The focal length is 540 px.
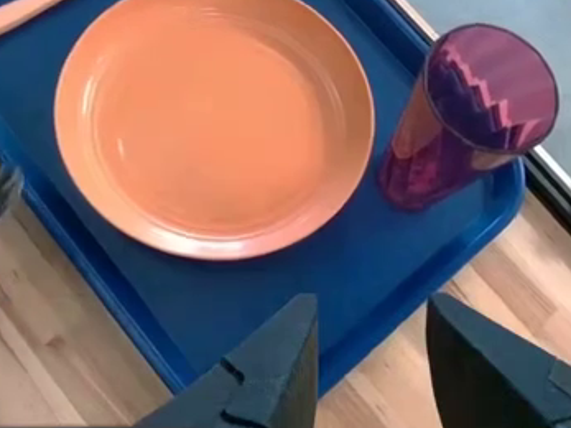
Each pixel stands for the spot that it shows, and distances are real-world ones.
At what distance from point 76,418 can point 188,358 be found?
86 millimetres

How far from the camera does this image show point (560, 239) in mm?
464

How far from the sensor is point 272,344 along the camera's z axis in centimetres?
7.9

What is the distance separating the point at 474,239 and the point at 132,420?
0.30m

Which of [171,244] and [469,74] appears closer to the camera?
[469,74]

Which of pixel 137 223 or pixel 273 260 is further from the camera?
pixel 273 260

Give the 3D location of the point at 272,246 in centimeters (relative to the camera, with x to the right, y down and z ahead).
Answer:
(-0.9, 2.4, 39.9)

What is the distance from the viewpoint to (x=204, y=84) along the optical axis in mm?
469

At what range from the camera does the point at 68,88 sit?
1.402ft

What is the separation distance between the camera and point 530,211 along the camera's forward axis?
1.541 ft

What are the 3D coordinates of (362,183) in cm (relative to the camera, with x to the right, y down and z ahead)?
(6.8, -2.6, 46.4)

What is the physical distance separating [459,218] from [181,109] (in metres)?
0.26

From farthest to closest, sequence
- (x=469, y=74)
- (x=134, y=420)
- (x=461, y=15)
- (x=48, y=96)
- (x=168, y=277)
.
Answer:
(x=461, y=15) → (x=48, y=96) → (x=168, y=277) → (x=134, y=420) → (x=469, y=74)

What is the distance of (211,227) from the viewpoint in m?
0.42

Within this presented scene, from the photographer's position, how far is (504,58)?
32.6 cm

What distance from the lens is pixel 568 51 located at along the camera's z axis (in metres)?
1.68

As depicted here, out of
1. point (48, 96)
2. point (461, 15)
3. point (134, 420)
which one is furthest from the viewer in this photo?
point (461, 15)

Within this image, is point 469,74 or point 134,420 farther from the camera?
point 134,420

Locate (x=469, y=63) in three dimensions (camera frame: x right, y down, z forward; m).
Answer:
(0.114, -0.093, 0.323)

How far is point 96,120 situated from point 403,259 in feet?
0.90

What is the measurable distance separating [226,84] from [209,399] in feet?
1.41

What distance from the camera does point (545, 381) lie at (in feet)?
0.22

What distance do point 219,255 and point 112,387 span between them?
0.404 feet
